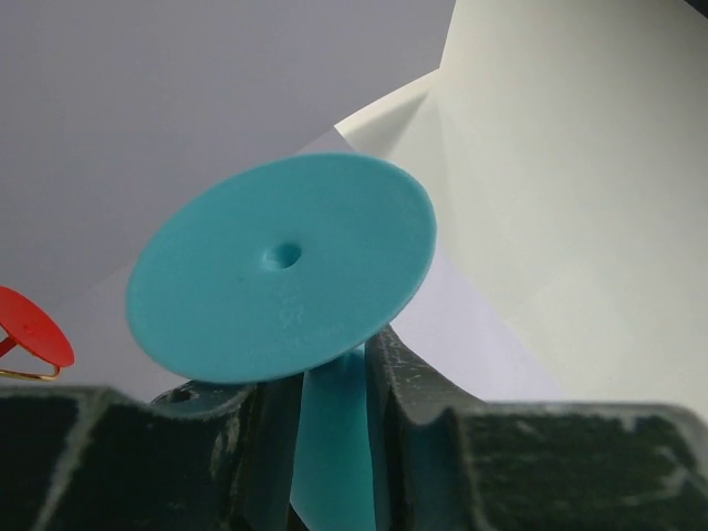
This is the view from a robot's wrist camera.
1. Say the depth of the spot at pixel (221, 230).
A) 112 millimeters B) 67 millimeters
A
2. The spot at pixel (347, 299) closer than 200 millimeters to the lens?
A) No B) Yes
B
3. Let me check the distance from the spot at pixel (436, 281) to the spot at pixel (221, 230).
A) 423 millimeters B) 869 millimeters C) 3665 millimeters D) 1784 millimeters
B
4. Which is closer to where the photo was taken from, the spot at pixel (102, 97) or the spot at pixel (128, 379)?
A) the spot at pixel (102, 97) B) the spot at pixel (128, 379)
A
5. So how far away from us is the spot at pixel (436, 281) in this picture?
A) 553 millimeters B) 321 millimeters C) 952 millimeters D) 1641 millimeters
C
